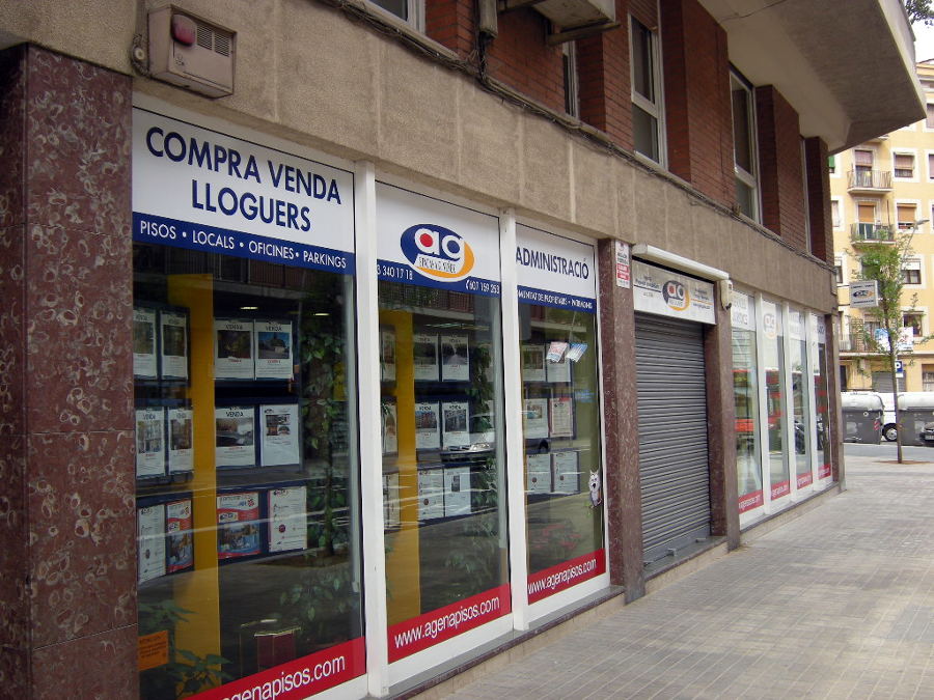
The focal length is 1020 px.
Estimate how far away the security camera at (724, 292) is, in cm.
1022.9
